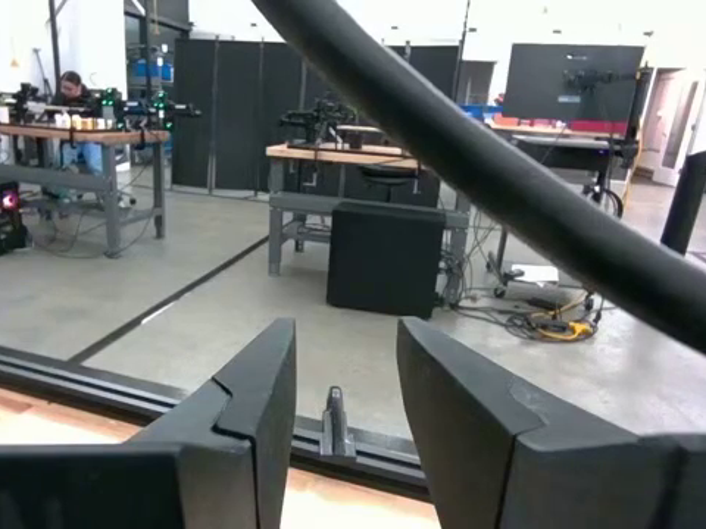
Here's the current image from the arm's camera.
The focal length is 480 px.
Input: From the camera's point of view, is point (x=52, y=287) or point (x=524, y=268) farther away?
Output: Point (x=524, y=268)
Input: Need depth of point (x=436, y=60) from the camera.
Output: 12.6 feet
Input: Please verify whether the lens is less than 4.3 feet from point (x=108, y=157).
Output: No
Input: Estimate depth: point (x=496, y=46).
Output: 13.2 feet
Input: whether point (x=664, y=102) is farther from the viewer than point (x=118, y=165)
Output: Yes
